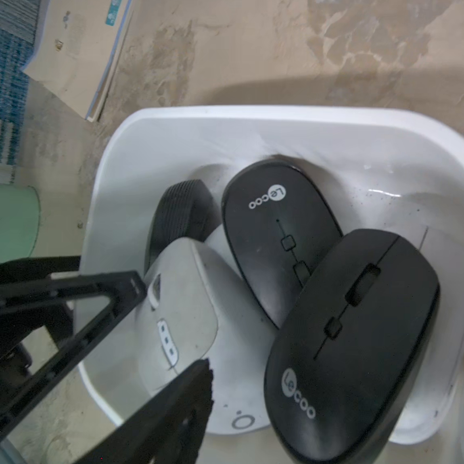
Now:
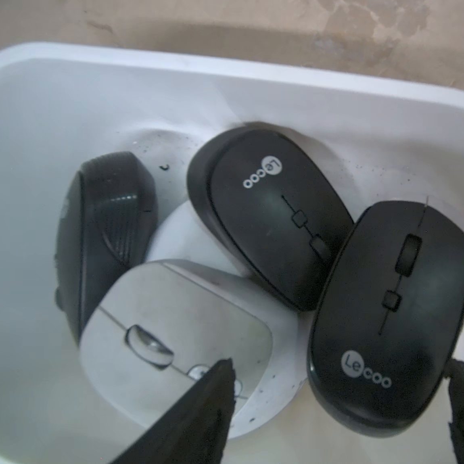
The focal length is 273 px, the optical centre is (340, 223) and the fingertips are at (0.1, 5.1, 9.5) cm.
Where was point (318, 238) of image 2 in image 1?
[302, 264]
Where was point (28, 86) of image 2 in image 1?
[142, 137]
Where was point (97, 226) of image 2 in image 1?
[161, 229]
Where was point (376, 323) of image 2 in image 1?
[314, 347]
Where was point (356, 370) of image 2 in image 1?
[289, 390]
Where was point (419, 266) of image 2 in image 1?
[369, 297]
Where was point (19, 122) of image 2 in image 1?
[137, 163]
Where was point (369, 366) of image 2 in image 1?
[300, 389]
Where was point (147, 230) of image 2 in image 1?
[198, 237]
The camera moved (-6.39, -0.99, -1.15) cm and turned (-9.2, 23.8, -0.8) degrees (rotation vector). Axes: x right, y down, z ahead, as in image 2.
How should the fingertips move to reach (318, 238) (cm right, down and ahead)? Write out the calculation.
Match in image 1: (302, 264)
Lens distortion: small
With the camera's turn undone = (302, 264) rotated by (9.2, -23.8, 0.8) degrees = (172, 221)
Disparity in x = 172 − 318 = -146 px
Pixels from centre = 172 − 340 = -168 px
Depth = (focal length × move right − pixels from centre × move ahead) ÷ disparity = (273 × (-6.39) − (-168) × (-1.15)) ÷ (-146) = (-1744.47 − 193.2) ÷ (-146) = -1937.67 ÷ (-146) = 13.3 cm
Right of the camera = (x − centre x) × depth ÷ focal length = (318 − 340) × 13.3 ÷ 273 = -1.1 cm
Down from the camera = (y − centre y) × depth ÷ focal length = (238 − 223) × 13.3 ÷ 273 = 0.7 cm
From the fingertips = (right, down, depth) − fingertips = (-1.1, 0.7, 13.3) − (0.1, 5.1, 9.5) = (-1.2, -4.4, 3.8) cm
Would closing now pinch that exact spot? no
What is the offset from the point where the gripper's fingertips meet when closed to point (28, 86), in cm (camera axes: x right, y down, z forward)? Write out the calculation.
Match in image 1: (142, 137)
Lens distortion: small
With the camera's turn undone = (142, 137) rotated by (9.2, -23.8, 0.8) degrees = (-170, 2)
Disparity in x = -170 − 28 = -198 px
Pixels from centre = -170 − 340 = -510 px
Depth = (focal length × move right − pixels from centre × move ahead) ÷ disparity = (273 × (-6.39) − (-510) × (-1.15)) ÷ (-198) = (-1744.47 − 586.5) ÷ (-198) = -2330.97 ÷ (-198) = 11.8 cm
Right of the camera ≈ -13.6 cm
Down from the camera ≈ -5.5 cm
From the fingertips = (right, down, depth) − fingertips = (-13.6, -5.5, 11.8) − (0.1, 5.1, 9.5) = (-13.7, -10.6, 2.3) cm
Would closing now pinch that exact spot? no
